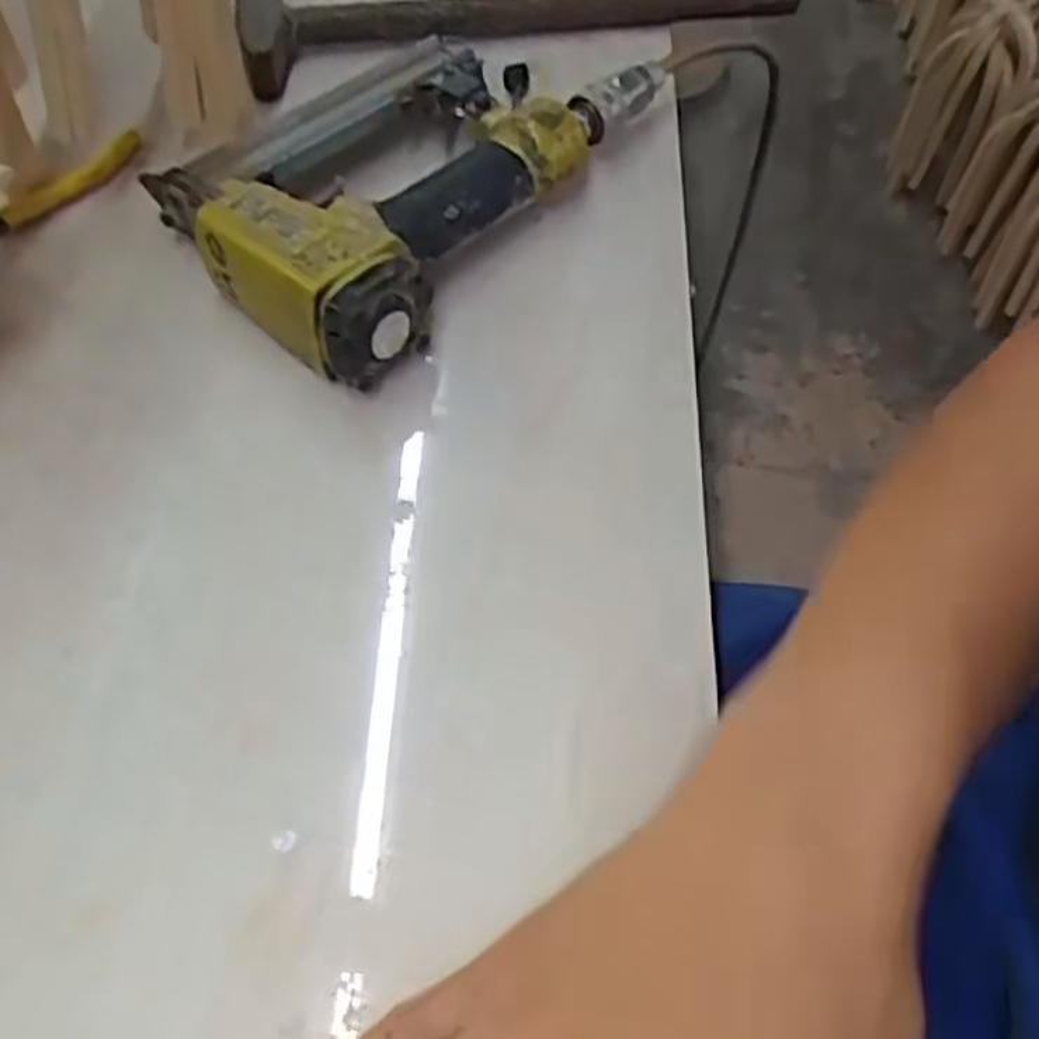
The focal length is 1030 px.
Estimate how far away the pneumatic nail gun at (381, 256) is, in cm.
47.4
